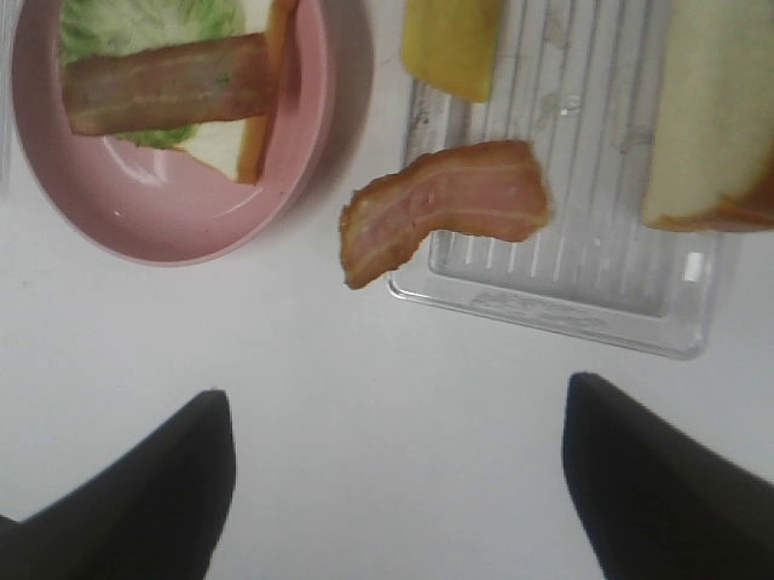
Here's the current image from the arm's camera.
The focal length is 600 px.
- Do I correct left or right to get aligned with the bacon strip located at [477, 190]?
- Right
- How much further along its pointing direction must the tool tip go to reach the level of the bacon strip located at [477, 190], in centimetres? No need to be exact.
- 18 cm
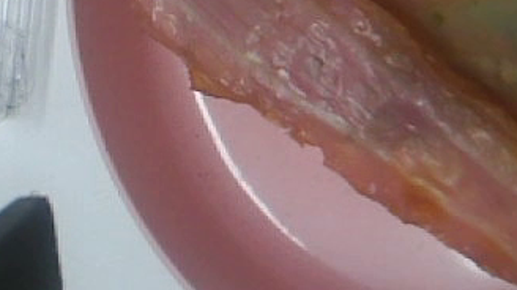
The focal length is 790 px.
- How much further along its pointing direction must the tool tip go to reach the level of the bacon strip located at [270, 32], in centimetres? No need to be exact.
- 8 cm
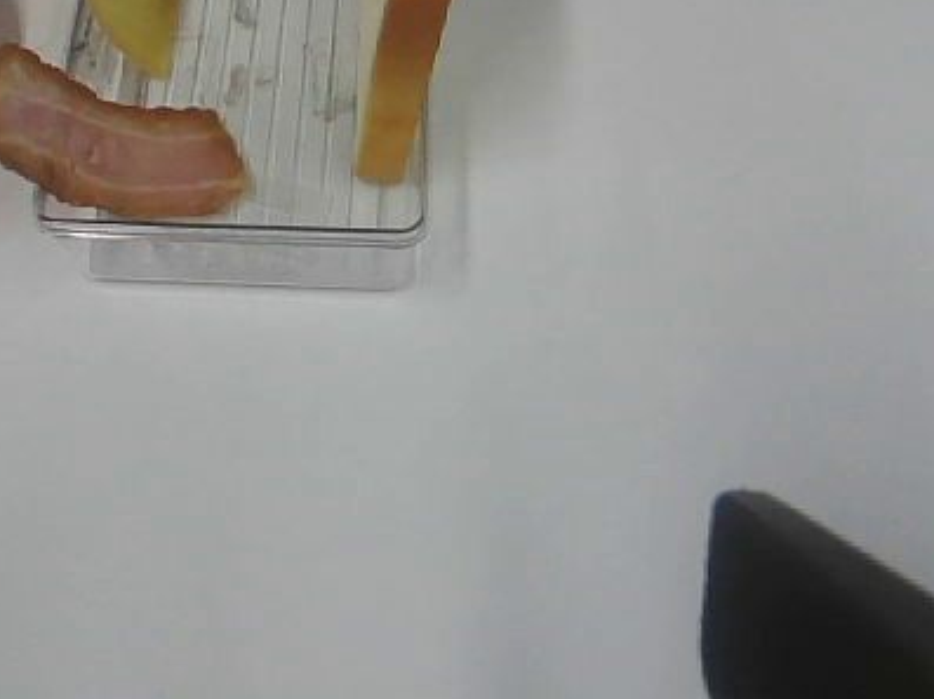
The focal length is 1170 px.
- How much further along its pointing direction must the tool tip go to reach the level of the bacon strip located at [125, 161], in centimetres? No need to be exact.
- 31 cm
